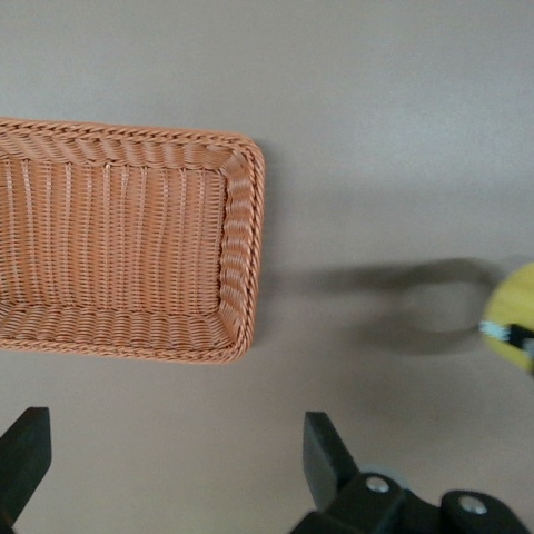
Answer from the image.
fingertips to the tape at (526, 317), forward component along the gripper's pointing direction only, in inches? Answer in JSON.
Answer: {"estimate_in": 7.3}
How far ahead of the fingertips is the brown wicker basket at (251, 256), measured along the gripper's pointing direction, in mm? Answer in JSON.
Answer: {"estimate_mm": 295}
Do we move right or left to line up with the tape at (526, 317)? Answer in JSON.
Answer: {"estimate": "right"}
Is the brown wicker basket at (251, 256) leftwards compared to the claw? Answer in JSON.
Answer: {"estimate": false}
